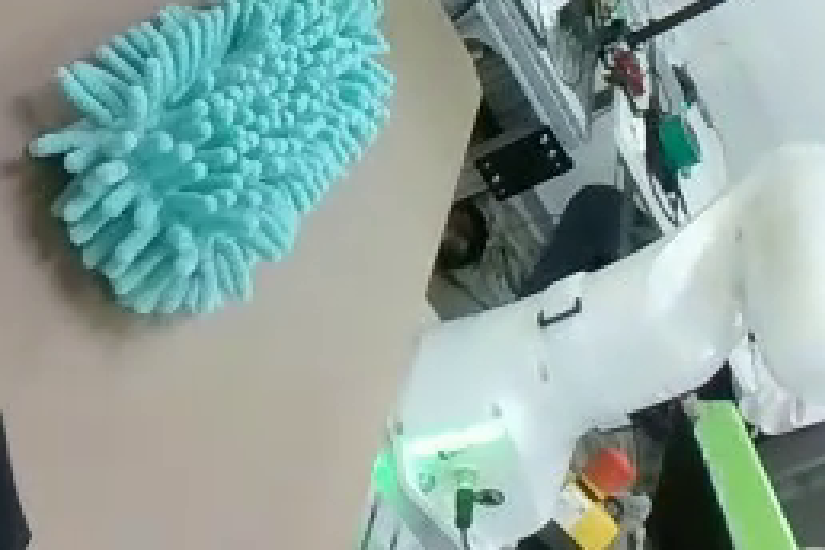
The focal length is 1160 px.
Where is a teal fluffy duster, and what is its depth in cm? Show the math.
Location: (231, 110)
Edge pixels: (162, 14), (292, 230)
Apparent size = sqrt((292 - 162)**2 + (230 - 14)**2) = 252 px
Real size ~ 10.5 cm
Depth = focal length * real size / apparent size = 1160 * 10.5 / 252 = 48.3 cm
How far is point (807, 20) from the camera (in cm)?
319.2
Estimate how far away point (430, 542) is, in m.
0.848
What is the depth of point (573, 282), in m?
0.856
